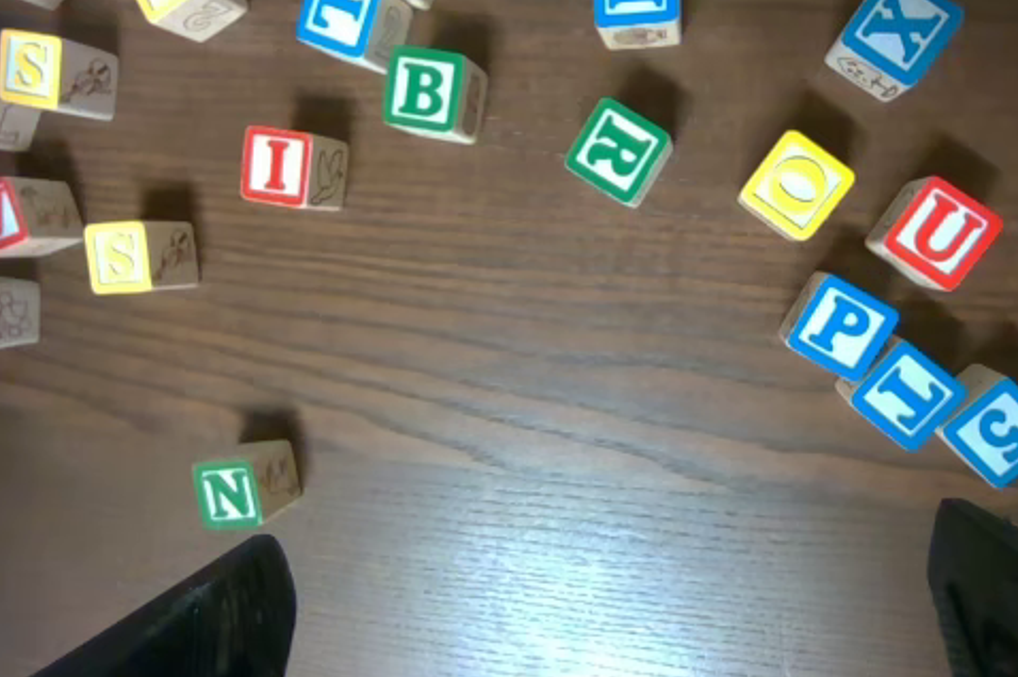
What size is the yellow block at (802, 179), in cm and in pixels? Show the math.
Physical size ≈ 3.1 cm
Edge pixels: (769, 225), (824, 151)
Size in pixels = √((824 − 769)² + (225 − 151)²) = 92 px
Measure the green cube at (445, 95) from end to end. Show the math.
Physical size ≈ 3.9 cm
Edge pixels: (385, 85), (484, 102)
Size in pixels = √((484 − 385)² + (102 − 85)²) = 100 px
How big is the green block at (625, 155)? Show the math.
Physical size ≈ 3.2 cm
Edge pixels: (584, 130), (656, 175)
Size in pixels = √((656 − 584)² + (175 − 130)²) = 85 px
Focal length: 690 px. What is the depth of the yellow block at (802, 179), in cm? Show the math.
Depth = focal length × physical size / size in pixels = 690 × 3.1 / 92 = 23.2 cm
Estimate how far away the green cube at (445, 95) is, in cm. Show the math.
Depth = focal length × physical size / size in pixels = 690 × 3.9 / 100 = 26.9 cm
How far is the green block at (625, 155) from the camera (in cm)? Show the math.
Depth = focal length × physical size / size in pixels = 690 × 3.2 / 85 = 26.0 cm
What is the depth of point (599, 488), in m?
0.30
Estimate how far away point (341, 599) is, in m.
0.33
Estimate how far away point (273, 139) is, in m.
0.28
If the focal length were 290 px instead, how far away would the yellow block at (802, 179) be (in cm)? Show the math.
Depth = focal length × physical size / size in pixels = 290 × 3.1 / 92 = 9.8 cm
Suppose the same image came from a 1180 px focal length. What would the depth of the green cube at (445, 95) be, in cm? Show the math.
Depth = focal length × physical size / size in pixels = 1180 × 3.9 / 100 = 46.0 cm
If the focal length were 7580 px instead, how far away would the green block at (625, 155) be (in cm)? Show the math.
Depth = focal length × physical size / size in pixels = 7580 × 3.2 / 85 = 285.4 cm
